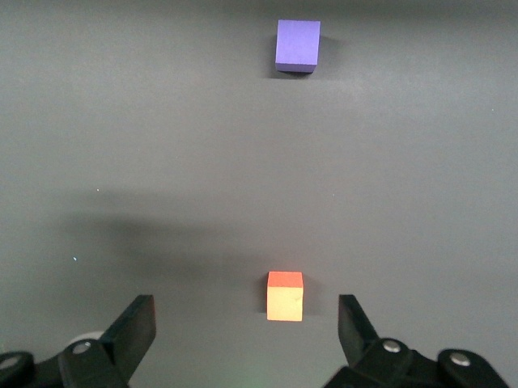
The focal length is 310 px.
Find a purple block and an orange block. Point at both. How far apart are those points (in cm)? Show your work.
Purple block: pixel (296, 43), depth ≈ 45.2 cm
Orange block: pixel (286, 296), depth ≈ 52.4 cm
Offset across the image ≈ 39.0 cm
Depth offset = 52.4 - 45.2 = 7.2 cm
Distance = sqrt(offset across the image^2 + depth offset^2) = sqrt(39.0^2 + 7.2^2) = 39.7 cm
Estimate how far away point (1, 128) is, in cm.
56.9
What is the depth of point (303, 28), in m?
0.447
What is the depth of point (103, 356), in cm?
10.2
